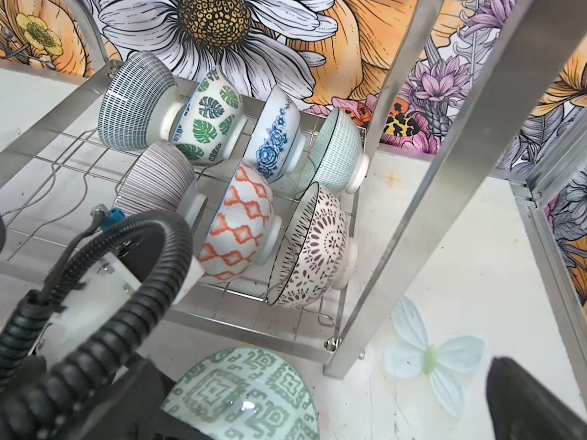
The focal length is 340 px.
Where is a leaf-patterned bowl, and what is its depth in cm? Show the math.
Position in the image: (208, 131)
Edge pixels: (186, 106), (241, 133)
Size in pixels = √((241 - 186)² + (133 - 106)²) = 61 px
Physical size ≈ 6.4 cm
Distance from the camera = focal length · physical size / size in pixels = 340 · 6.4 / 61 = 35.7 cm
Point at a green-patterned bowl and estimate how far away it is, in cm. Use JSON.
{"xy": [241, 396], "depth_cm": 25.9}
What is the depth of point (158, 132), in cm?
38.4
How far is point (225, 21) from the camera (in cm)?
47.0
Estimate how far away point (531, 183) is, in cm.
59.4
